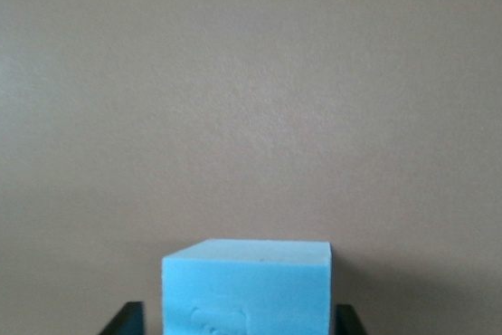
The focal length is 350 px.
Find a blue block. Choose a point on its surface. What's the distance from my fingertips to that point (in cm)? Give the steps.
Where the fingertips would meet: at (242, 313), depth ≈ 16.4 cm
Blue block: at (245, 315), depth ≈ 12.1 cm
Forward = object depth - fingertip depth = 12.1 - 16.4 = -4.3 cm
Right of the fingertips ≈ 0.4 cm
Down from the fingertips ≈ -1.5 cm
Total distance = √(forward² + right² + down²) = √((-4.3)² + 0.4² + (-1.5)²) = 4.6 cm
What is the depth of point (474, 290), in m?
0.16
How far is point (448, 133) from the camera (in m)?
0.16
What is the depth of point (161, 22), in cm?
18.5
